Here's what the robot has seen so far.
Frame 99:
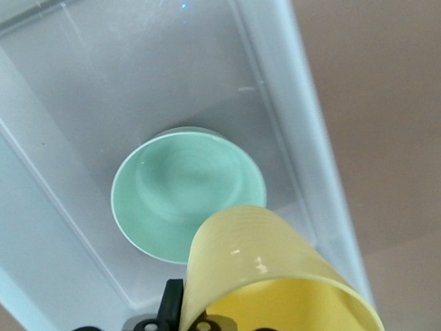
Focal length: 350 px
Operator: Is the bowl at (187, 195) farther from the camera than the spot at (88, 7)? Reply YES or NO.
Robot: YES
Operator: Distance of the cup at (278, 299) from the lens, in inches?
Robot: around 8 inches
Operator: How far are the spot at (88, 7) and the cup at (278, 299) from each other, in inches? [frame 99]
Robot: around 9 inches
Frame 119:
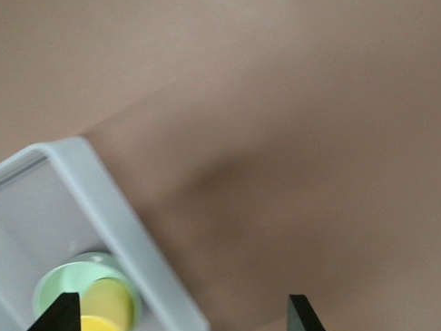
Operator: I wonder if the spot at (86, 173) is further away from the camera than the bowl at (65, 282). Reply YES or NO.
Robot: NO
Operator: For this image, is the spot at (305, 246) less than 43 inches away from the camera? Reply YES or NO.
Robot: YES
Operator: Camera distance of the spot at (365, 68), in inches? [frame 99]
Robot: around 11 inches
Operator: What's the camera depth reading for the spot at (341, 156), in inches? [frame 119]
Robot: around 16 inches
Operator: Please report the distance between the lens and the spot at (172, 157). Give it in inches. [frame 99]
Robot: around 12 inches
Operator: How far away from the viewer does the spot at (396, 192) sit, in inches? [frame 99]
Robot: around 13 inches
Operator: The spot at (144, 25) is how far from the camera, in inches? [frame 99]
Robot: around 10 inches
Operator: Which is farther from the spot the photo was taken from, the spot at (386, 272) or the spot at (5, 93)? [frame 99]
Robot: the spot at (386, 272)
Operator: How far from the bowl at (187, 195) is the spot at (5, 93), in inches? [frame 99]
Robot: around 7 inches
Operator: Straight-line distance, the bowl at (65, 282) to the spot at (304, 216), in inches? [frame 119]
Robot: around 12 inches
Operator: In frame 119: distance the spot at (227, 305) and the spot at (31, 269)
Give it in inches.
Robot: around 10 inches
